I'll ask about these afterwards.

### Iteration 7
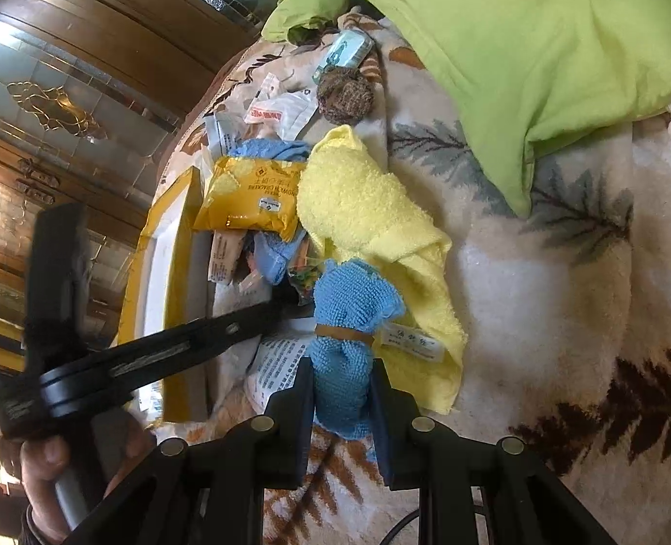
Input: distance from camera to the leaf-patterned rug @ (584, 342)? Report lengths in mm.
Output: About 95 mm
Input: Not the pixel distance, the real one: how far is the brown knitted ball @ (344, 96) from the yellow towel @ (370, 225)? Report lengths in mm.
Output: About 129 mm

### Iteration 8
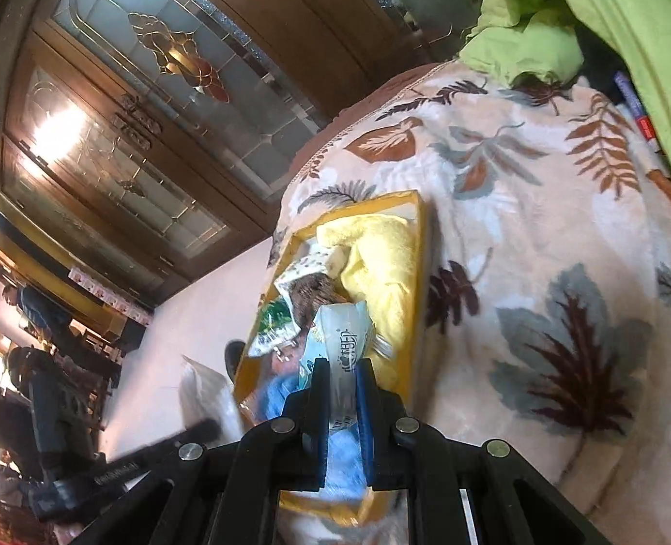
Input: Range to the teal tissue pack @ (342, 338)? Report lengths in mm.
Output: About 121 mm
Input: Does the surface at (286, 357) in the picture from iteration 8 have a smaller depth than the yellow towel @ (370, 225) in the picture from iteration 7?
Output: No
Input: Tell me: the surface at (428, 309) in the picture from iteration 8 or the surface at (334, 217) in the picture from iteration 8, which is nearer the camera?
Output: The surface at (428, 309) in the picture from iteration 8
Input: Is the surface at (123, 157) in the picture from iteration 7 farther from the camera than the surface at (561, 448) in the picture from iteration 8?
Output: Yes
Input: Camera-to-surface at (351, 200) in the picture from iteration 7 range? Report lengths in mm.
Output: About 143 mm
